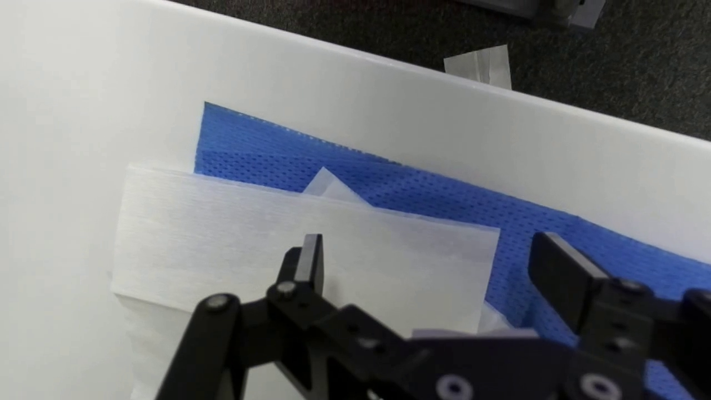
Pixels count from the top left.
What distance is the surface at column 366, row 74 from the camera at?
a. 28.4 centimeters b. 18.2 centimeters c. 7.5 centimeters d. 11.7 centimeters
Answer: b
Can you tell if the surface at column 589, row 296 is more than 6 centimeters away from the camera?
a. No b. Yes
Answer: b
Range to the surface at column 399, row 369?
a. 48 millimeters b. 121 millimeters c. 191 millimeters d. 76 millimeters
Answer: d
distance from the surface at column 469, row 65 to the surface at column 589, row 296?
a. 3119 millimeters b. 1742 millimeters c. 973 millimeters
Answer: c
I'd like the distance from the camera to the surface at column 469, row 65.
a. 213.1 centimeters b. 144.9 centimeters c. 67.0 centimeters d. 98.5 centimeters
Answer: d
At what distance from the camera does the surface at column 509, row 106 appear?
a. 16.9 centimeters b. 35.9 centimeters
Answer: a
